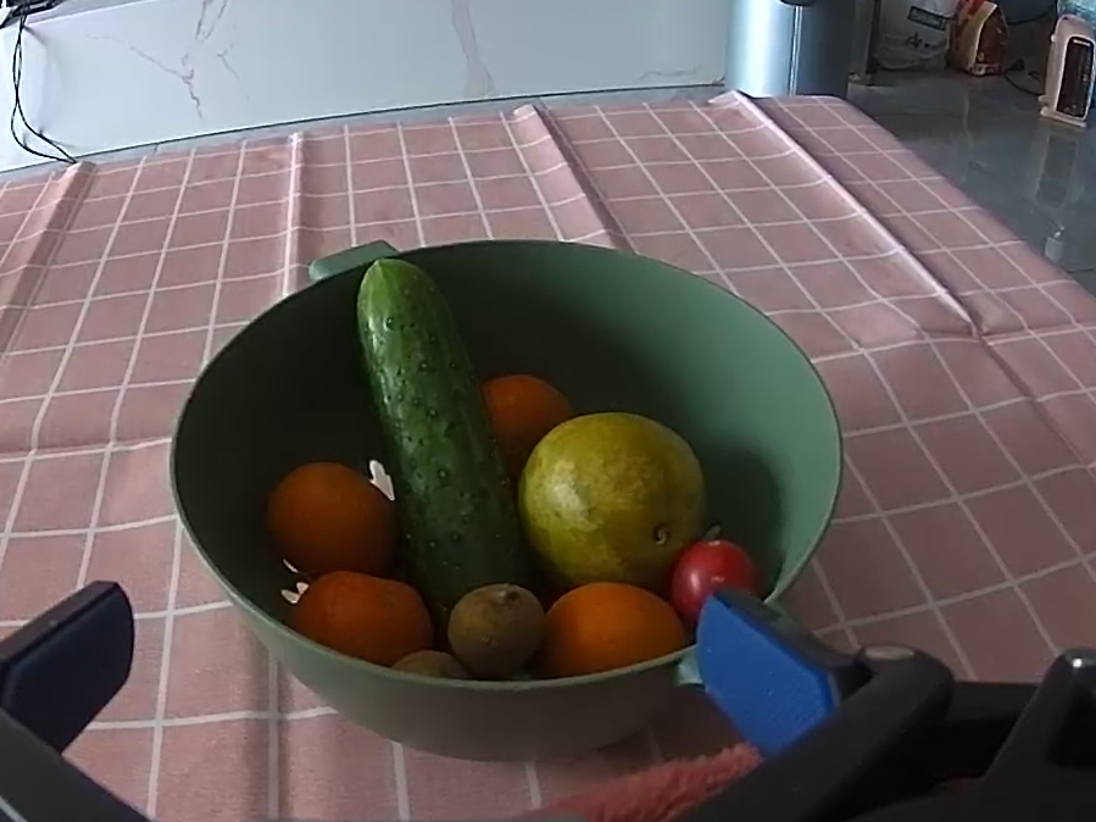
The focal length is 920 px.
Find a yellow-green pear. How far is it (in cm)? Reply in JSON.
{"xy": [611, 501], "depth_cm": 26.6}
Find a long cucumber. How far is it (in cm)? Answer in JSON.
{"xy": [434, 446], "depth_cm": 29.3}
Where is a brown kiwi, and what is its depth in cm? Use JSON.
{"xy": [495, 629], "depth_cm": 24.5}
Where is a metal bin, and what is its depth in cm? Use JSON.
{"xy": [794, 7], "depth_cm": 144.5}
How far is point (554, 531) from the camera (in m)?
0.275
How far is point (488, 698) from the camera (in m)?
0.194
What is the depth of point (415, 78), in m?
1.807
